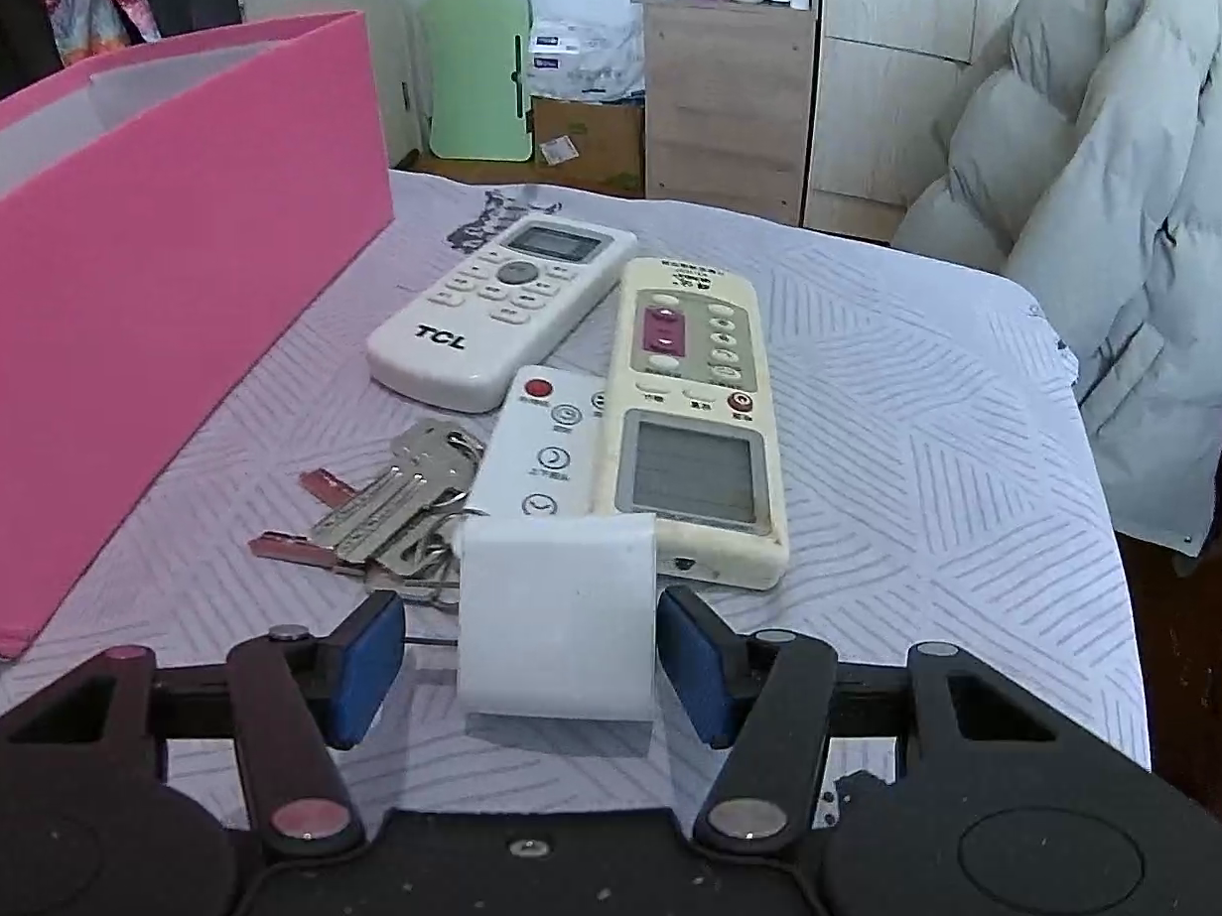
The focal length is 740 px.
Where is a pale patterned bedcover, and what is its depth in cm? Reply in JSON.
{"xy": [936, 466], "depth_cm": 21.2}
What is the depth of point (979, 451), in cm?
21.5
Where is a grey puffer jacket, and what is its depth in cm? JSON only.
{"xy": [1135, 228], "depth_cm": 46.1}
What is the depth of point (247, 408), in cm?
25.4
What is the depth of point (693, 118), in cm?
181.7
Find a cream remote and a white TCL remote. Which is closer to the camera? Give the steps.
Cream remote: pixel (693, 417), depth ≈ 20.9 cm
White TCL remote: pixel (504, 308), depth ≈ 26.5 cm
Comparison: 20.9 < 26.5
Answer: cream remote
